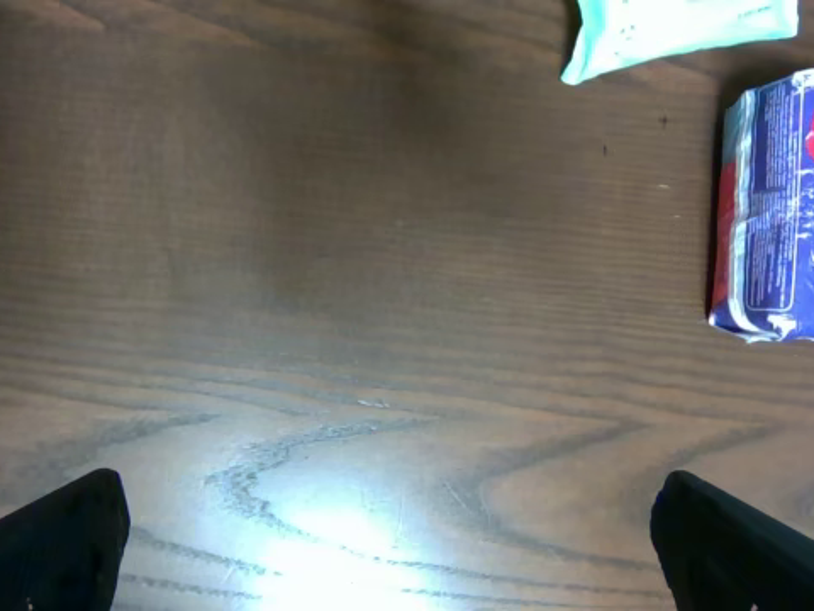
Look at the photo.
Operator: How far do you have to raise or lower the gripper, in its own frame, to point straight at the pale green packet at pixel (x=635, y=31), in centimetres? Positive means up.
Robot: 7.6
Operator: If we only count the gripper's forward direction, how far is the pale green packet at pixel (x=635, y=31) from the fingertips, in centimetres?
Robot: 25.4
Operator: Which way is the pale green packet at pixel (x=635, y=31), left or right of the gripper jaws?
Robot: right
